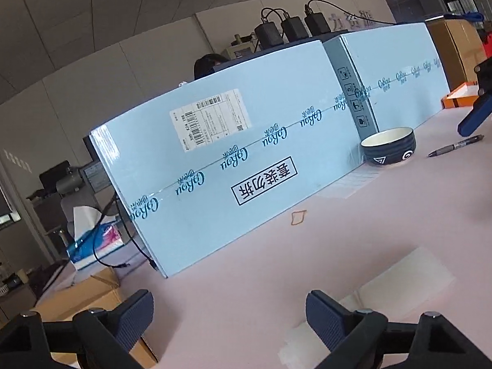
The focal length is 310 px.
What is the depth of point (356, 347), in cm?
7.5
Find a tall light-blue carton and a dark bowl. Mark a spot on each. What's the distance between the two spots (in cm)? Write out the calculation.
Tall light-blue carton: at (209, 159), depth ≈ 51.2 cm
Dark bowl: at (392, 146), depth ≈ 49.3 cm
Gap across the image ≈ 33.1 cm
Depth gap = 51.2 - 49.3 = 1.9 cm
Distance = √(gap across the image² + depth gap²) = √(33.1² + 1.9²) = 33.2 cm
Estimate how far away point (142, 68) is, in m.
3.816
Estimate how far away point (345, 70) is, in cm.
59.8
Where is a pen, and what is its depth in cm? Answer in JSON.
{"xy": [479, 137], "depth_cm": 43.0}
